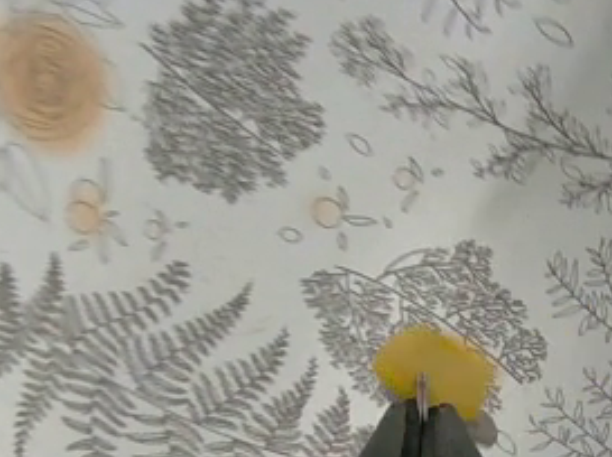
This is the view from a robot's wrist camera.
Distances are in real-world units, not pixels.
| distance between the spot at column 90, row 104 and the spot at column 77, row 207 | 3.3 cm. |
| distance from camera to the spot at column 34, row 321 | 30.3 cm. |
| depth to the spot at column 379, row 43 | 25.3 cm. |
